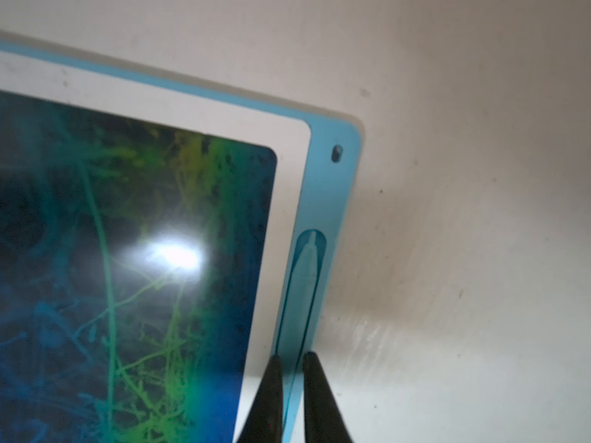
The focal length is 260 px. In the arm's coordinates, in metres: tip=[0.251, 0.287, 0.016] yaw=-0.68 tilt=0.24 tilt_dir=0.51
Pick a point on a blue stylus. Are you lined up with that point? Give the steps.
Blue stylus: at (304, 285)
Where the gripper would land: (285, 352)
Error right in the image ≈ 0.007 m
Error up in the image ≈ 0.028 m
Image right, in the arm's axes = (cos(yaw), sin(yaw)) = (cos(-0.68), sin(-0.68)) = (0.778, -0.629)
Image up, in the arm's axes = (-sin(yaw), cos(yaw)) = (0.629, 0.778)
Move = error right × image right + error up × image up = 0.007 × (0.778, -0.629) + 0.028 × (0.629, 0.778) = (0.023, 0.017) m
Target = tip + move = (0.251, 0.287) + (0.023, 0.017) = (0.274, 0.304) m
Distance to move = √(0.023² + 0.017²) = 0.029 m
Lined up (within 0.02 m)? 0.029 ≥ 0.02, so no
